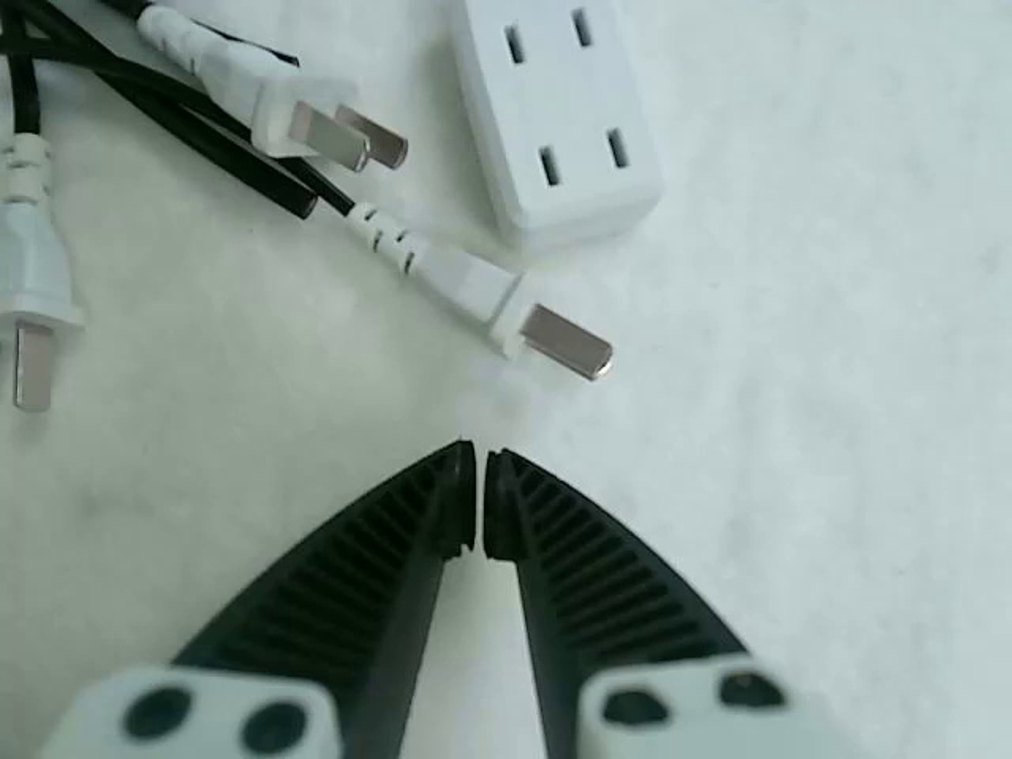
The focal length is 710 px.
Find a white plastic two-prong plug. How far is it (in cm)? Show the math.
Pixel: (296, 114)
Endpoints: (178, 64), (403, 156)
Apparent span = √((403 - 178)² + (156 - 64)²) = 243 px
Real span ≈ 4.7 cm
Distance from the camera = focal length × real span / apparent span = 710 × 4.7 / 243 = 13.7 cm
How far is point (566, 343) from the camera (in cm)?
13.5
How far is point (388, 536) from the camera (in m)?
0.108
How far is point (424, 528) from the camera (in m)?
0.108
